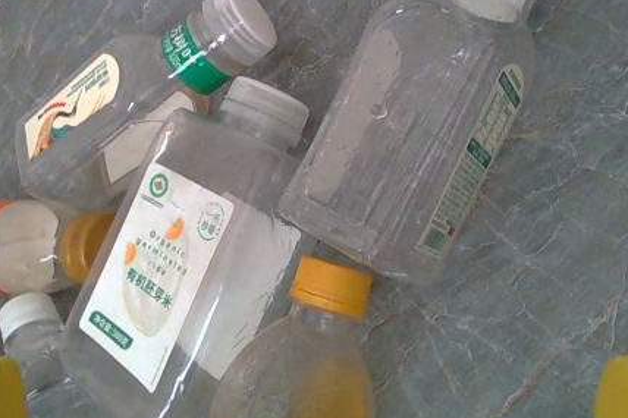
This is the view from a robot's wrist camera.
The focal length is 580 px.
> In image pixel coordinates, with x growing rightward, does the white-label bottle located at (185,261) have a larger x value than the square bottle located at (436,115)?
No
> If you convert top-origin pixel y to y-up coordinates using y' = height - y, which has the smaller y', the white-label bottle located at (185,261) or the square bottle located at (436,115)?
The white-label bottle
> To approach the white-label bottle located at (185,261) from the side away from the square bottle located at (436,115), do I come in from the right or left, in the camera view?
Left
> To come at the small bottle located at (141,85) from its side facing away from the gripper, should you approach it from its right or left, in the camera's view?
Left
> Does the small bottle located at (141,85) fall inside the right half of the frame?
No
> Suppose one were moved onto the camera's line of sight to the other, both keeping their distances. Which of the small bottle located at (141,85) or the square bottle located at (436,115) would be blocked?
The small bottle
